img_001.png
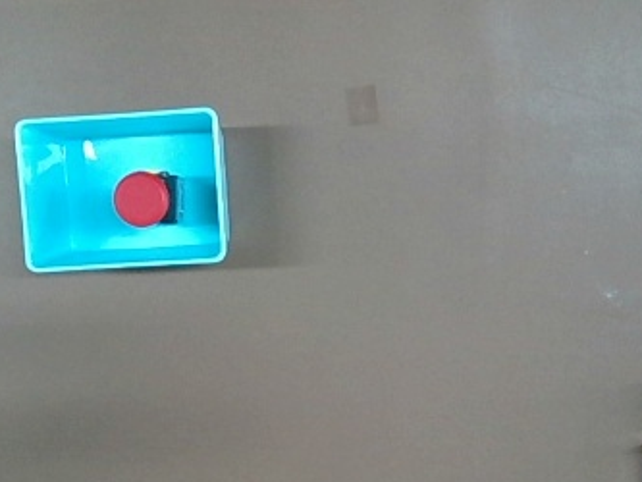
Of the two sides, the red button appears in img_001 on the left.
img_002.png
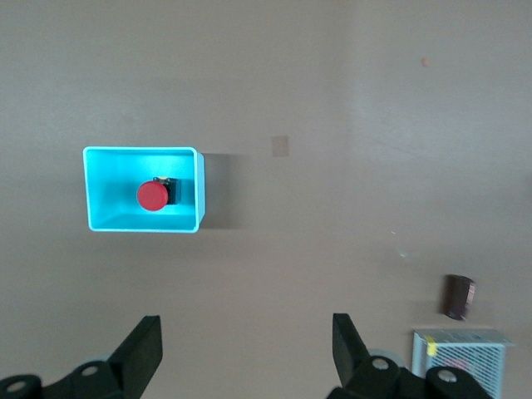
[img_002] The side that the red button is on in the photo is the left.
